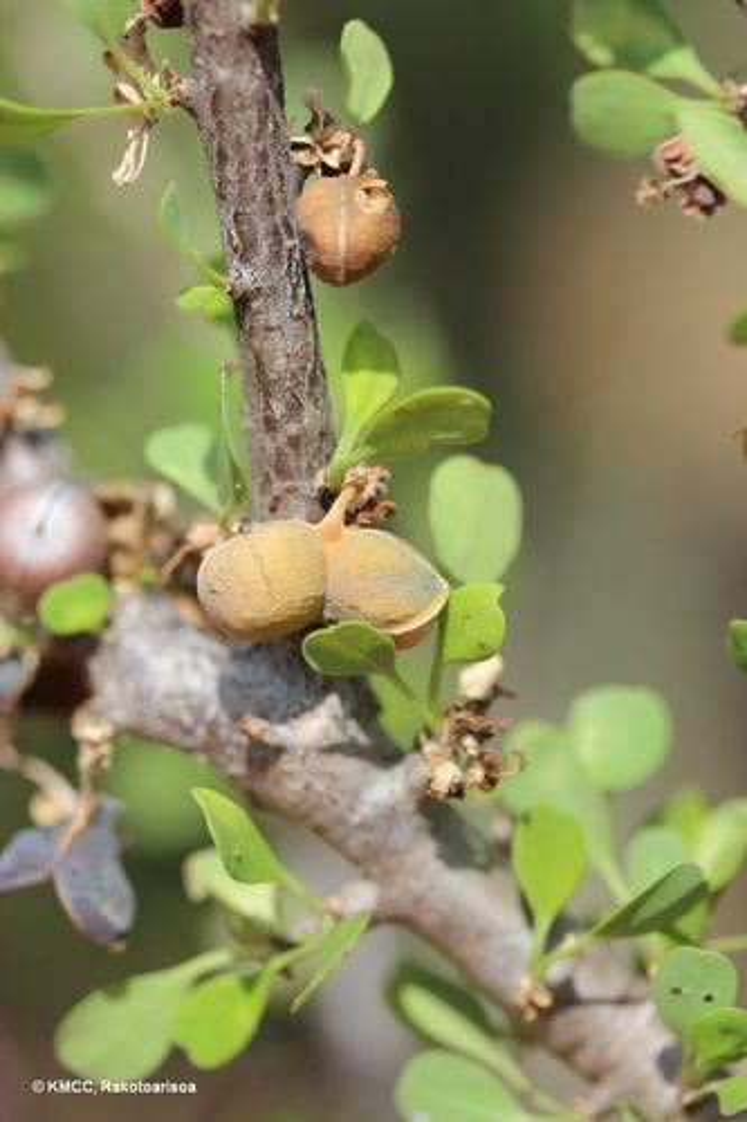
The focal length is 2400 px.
<question>which one is more distant the oval green leaf @ [128, 1022] or the round fruit @ [263, 582]
Tell me briefly.</question>
<answer>My answer is the oval green leaf.</answer>
